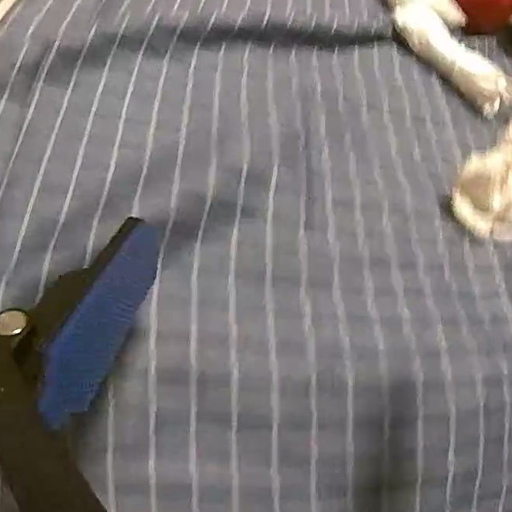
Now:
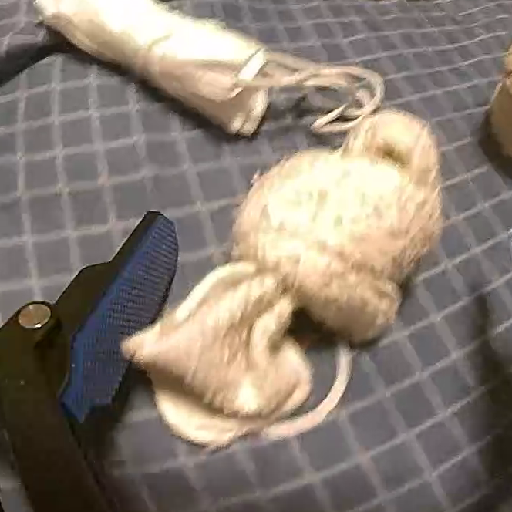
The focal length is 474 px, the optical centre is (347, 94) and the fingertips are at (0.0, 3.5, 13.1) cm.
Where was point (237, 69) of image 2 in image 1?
[495, 82]
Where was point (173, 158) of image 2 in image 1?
[458, 116]
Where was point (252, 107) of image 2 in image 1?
[494, 104]
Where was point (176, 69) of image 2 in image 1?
[466, 74]
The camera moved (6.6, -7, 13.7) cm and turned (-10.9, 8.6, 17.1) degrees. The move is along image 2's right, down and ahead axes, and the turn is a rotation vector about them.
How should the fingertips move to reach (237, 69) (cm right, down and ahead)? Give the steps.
In image 1: (495, 82)
Lens distortion: small
Corrected for the turn = (495, 82) rotated by (10.9, -8.6, -17.1) degrees = (401, -40)
Disparity in x = 401 - 237 = 164 px
Pixels from centre = 401 - 347 = 54 px
Depth = (focal length · move right - pixels from centre · move ahead) / disparity = (474 · 6.6 - 54 · 13.7) / 164 = (3128.4 - 739.8) / 164 = 2388.6 / 164 = 14.6 cm
Right of the camera = (x - centre x) · depth / focal length = (237 - 347) · 14.6 / 474 = -3.4 cm
Down from the camera = (y - centre y) · depth / focal length = (69 - 94) · 14.6 / 474 = -0.8 cm
From the fingertips = (right, down, depth) - fingertips = (-3.4, -0.8, 14.6) - (0.0, 3.5, 13.1) = (-3.4, -4.3, 1.5) cm
Between the fingers? no
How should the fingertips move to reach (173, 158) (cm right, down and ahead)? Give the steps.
In image 1: (458, 116)
Lens distortion: small
Corrected for the turn = (458, 116) rotated by (10.9, -8.6, -17.1) degrees = (375, 4)
Disparity in x = 375 - 173 = 202 px
Pixels from centre = 375 - 347 = 28 px
Depth = (focal length · move right - pixels from centre · move ahead) / disparity = (474 · 6.6 - 28 · 13.7) / 202 = (3128.4 - 383.6) / 202 = 2744.8 / 202 = 13.6 cm
Right of the camera ≈ -5.3 cm
Down from the camera ≈ 1.9 cm
From the fingertips = (right, down, depth) - fingertips = (-5.3, 1.9, 13.6) - (0.0, 3.5, 13.1) = (-5.3, -1.6, 0.5) cm
Between the fingers? no
